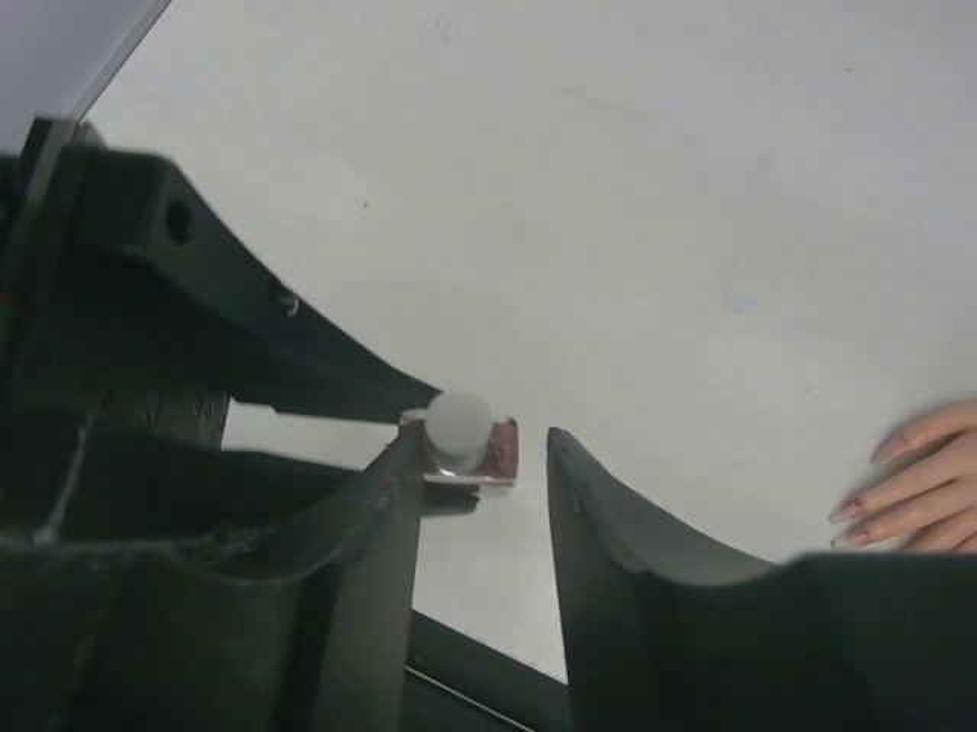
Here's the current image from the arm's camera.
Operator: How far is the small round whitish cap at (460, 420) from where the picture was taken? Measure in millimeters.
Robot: 140
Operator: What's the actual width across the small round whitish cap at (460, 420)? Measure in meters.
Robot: 0.015
